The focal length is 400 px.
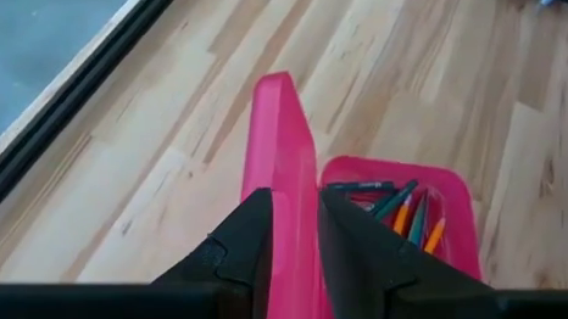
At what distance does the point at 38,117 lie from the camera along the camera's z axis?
0.363 meters

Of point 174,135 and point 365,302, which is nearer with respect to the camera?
point 365,302

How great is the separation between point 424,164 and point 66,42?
1.507 m

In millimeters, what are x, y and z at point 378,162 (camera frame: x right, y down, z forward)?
(96, 3, 411)

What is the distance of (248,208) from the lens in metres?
0.090

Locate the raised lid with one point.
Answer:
(284, 205)

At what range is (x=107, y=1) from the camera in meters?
1.572

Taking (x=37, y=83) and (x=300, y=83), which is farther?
(x=37, y=83)

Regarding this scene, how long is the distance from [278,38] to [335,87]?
0.091 metres

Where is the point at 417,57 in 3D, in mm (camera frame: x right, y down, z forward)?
(163, -125, 485)

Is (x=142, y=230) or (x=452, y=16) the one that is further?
(x=452, y=16)

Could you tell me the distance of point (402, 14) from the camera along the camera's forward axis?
0.511 meters

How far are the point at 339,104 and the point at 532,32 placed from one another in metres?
0.305

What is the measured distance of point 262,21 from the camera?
471 mm

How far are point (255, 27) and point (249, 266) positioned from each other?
437mm

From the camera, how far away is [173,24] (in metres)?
0.448

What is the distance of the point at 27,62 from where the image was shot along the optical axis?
4.601 ft

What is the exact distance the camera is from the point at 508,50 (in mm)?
513
